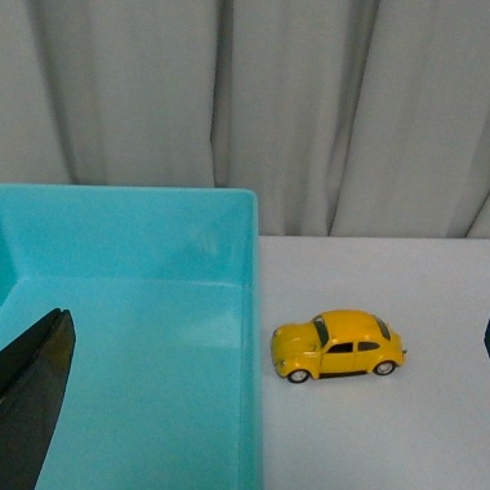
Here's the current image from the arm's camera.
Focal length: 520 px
Is it false that the turquoise bin near (152, 267) sits left of the photo's centre?
Answer: no
To bring the turquoise bin near (152, 267) to the middle of the view, should the image content be dragged left or right?
Answer: right
Where would you grab the toy near (347, 342), its right or left side, to pull it in toward the middle of the image?
Answer: left
